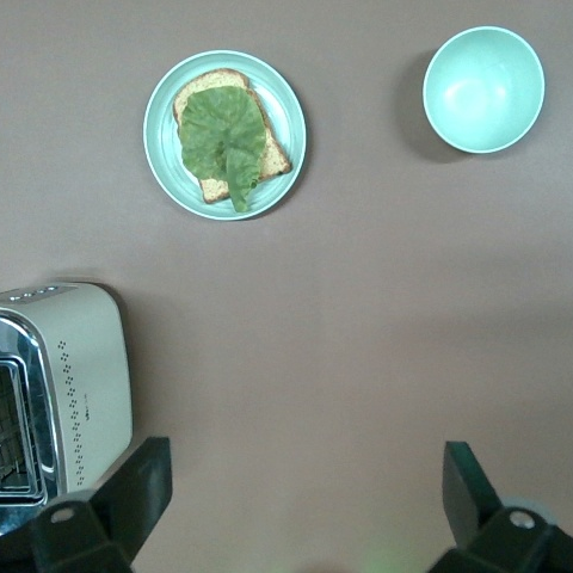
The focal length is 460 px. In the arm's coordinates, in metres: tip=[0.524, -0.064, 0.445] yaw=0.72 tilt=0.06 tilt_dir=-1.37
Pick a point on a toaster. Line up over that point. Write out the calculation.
Toaster: at (39, 367)
Spot straight below the gripper: (340, 290)
Gap right in the picture ≈ -0.293 m
Gap up in the picture ≈ -0.049 m
Picture right, in the arm's axes = (cos(yaw), sin(yaw)) = (cos(0.72), sin(0.72)) = (0.752, 0.659)
Picture up, in the arm's axes = (-sin(yaw), cos(yaw)) = (-0.659, 0.752)
Move = gap right × picture right + gap up × picture up = -0.293 × (0.752, 0.659) + (-0.049) × (-0.659, 0.752) = (-0.188, -0.230) m
Goal = tip + move = (0.524, -0.064) + (-0.188, -0.230) = (0.336, -0.294) m
Length of the move = √((-0.188)² + (-0.230)²) = 0.297 m
Lined up to begin with (within 0.02 m)? 0.297 ≥ 0.02, so no
